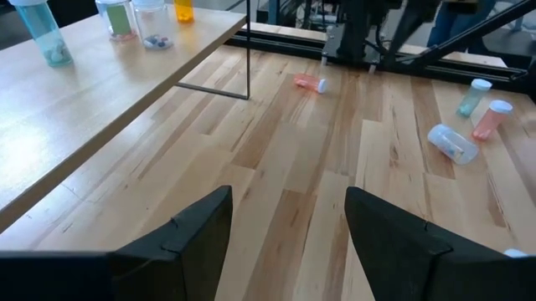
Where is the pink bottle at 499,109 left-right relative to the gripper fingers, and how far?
Right by 32.3 cm
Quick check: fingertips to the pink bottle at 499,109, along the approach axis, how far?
About 29.2 cm
